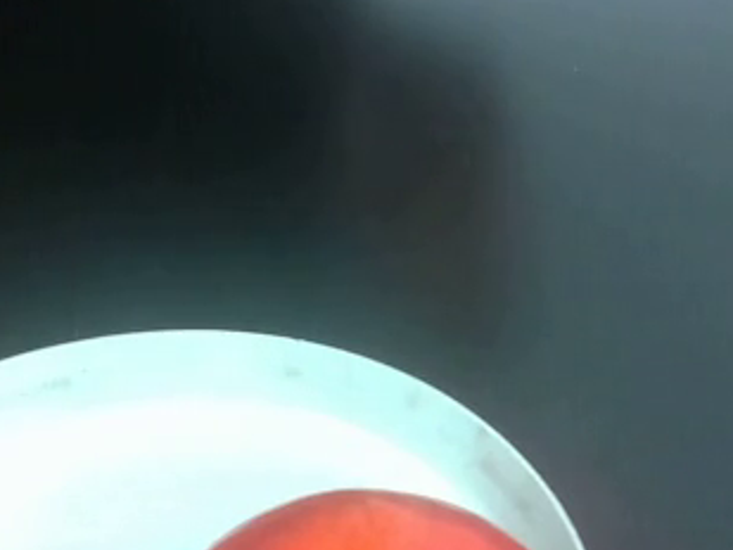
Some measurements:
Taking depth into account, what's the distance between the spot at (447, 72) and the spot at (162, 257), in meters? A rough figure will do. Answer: 0.14 meters
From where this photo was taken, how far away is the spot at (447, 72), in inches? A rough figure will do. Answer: 20 inches
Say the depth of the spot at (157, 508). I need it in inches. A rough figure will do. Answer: 14 inches
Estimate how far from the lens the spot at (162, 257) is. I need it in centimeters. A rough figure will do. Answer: 43 centimeters
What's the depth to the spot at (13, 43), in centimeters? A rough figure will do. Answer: 53 centimeters
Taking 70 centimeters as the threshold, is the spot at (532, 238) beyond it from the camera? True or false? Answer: False
